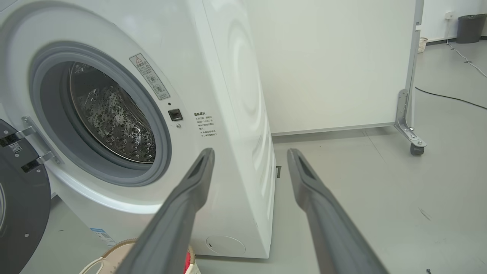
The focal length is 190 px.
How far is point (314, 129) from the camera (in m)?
0.917
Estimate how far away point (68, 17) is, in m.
0.260
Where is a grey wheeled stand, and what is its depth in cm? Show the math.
Location: (418, 144)
Edges: (397, 97), (416, 155)
Span in the image = √((416 - 397)² + (155 - 97)²) = 61 px
True span ≈ 24.6 cm
Depth = focal length × true span / span in the image = 190 × 24.6 / 61 = 76.6 cm
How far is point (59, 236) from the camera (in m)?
0.756
